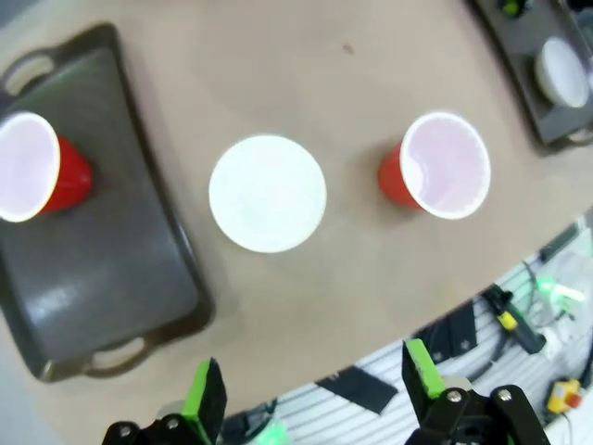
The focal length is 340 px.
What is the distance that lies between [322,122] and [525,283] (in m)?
0.525

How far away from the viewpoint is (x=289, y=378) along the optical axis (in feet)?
1.227

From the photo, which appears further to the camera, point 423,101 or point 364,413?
point 364,413

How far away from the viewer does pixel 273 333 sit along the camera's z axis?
37.1 cm

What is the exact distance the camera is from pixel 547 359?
596 millimetres

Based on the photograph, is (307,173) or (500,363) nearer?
(307,173)

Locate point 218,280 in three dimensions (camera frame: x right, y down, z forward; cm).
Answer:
(-7.8, 5.6, 36.1)

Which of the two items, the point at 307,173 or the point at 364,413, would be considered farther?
the point at 364,413

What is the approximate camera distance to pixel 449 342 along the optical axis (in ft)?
1.761

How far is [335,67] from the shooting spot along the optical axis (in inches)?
13.66

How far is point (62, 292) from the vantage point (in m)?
0.322

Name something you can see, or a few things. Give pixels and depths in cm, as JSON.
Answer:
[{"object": "white bowl", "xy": [267, 193], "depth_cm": 31.6}]

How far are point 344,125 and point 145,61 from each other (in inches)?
9.48

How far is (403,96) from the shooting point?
0.355 metres

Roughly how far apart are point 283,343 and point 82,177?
0.936 feet

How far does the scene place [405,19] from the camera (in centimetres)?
34.5

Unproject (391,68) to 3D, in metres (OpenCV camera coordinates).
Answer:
(0.120, -0.189, 0.351)

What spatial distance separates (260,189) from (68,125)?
0.241m
